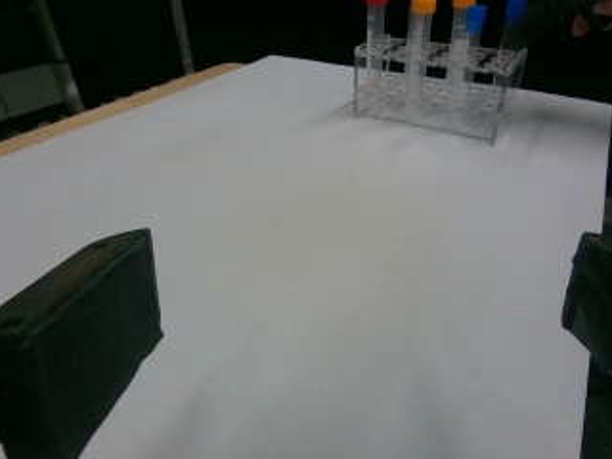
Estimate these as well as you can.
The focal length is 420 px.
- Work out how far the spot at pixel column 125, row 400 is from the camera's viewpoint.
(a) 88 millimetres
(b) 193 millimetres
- b
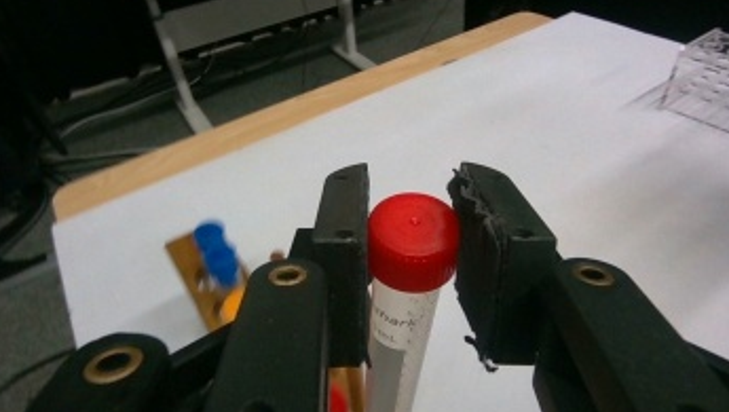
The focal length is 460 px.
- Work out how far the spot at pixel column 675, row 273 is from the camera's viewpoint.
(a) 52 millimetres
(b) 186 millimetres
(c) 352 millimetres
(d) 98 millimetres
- c
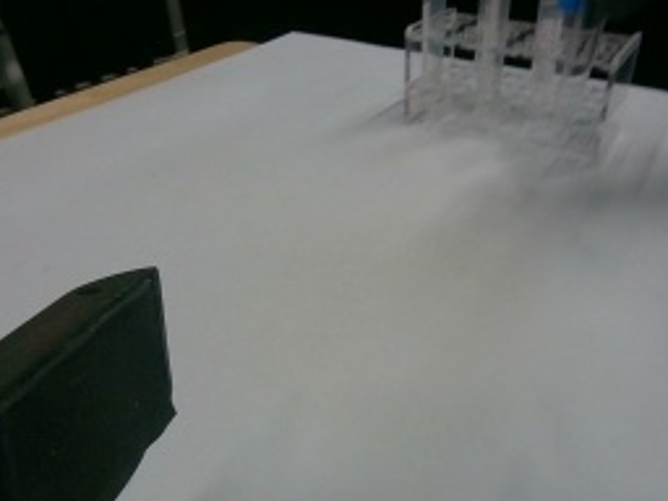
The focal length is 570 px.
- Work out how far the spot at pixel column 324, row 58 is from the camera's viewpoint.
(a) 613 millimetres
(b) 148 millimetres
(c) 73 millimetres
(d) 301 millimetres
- a
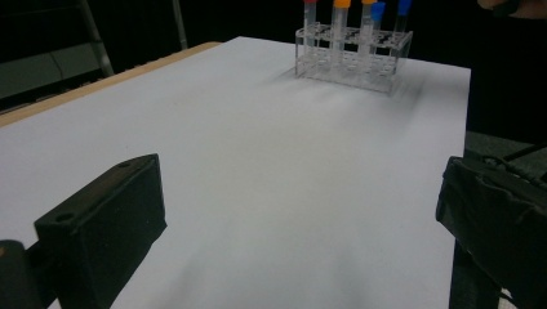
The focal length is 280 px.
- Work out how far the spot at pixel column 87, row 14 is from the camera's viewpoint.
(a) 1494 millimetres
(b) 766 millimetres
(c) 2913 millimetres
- a
